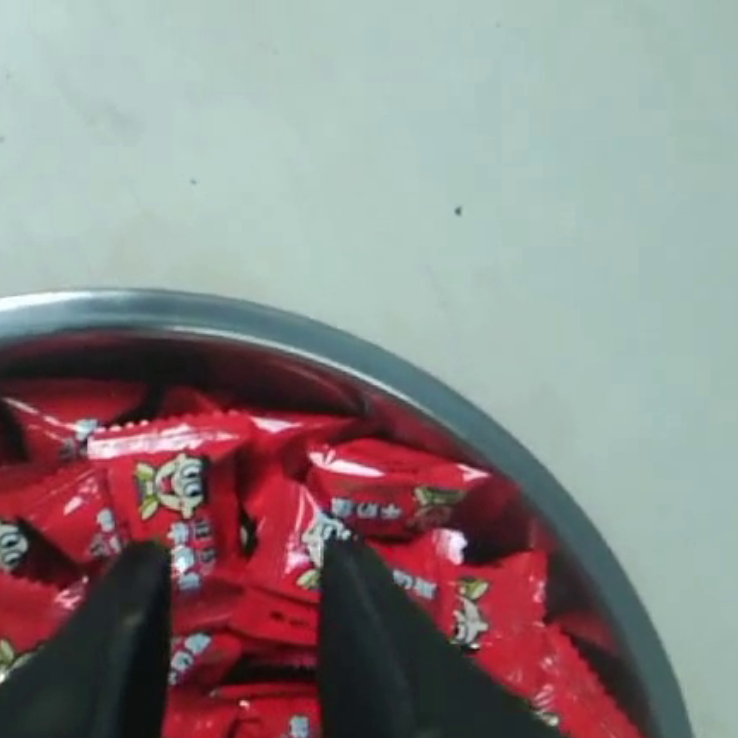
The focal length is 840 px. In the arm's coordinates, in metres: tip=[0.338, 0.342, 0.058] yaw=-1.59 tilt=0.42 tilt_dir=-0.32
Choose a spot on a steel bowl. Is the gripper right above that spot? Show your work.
Steel bowl: pixel (267, 355)
Going straight down, the gripper lands at: (216, 552)
Offset right in the image ≈ 0.009 m
Offset up in the image ≈ 0.037 m
Image right, in the arm's axes = (cos(yaw), sin(yaw)) = (cos(-1.59), sin(-1.59)) = (-0.019, -1.000)
Image up, in the arm's axes = (-sin(yaw), cos(yaw)) = (1.000, -0.019)
Move = offset right * image right + offset up * image up = 0.009 * (-0.019, -1.000) + 0.037 * (1.000, -0.019) = (0.037, -0.010) m
New position = tip + move = (0.338, 0.342) + (0.037, -0.010) = (0.375, 0.332) m
Distance to move = sqrt(0.037^2 + (-0.010)^2) = 0.038 m
Lined up (within 0.02 m)? 0.038 >= 0.02, so no
